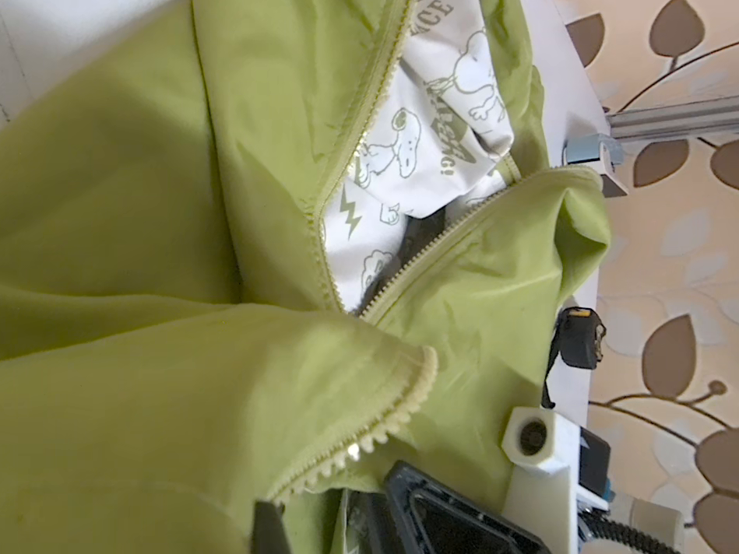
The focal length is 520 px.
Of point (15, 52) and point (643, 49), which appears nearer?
point (15, 52)

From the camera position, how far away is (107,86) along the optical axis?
7.09 inches

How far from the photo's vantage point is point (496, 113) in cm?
30.7

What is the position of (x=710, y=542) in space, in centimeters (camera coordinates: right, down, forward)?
(39.0, 29.4, 76.7)

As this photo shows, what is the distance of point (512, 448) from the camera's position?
31.0cm

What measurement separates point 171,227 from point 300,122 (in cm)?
8.1

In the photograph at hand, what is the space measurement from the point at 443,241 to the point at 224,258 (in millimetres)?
120

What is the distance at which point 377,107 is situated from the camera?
265 mm

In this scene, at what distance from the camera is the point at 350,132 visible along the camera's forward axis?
0.849 ft

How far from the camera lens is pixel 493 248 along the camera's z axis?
0.29 meters

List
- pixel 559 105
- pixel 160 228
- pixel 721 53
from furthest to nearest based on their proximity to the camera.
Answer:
1. pixel 721 53
2. pixel 559 105
3. pixel 160 228

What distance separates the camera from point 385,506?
0.28 m

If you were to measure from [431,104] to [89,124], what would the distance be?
189 mm

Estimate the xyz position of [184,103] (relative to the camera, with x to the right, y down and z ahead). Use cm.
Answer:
(-7.8, -6.9, 20.6)

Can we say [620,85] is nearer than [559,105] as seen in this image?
No

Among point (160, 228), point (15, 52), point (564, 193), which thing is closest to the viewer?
point (15, 52)

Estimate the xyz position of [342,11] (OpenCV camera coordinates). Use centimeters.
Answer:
(-1.4, -12.3, 25.4)

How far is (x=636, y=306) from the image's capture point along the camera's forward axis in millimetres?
875

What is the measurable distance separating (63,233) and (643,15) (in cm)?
76.5

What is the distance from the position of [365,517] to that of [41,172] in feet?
0.74

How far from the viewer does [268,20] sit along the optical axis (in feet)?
0.75

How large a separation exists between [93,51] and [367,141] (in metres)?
0.15

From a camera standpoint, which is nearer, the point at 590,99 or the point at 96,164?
the point at 96,164
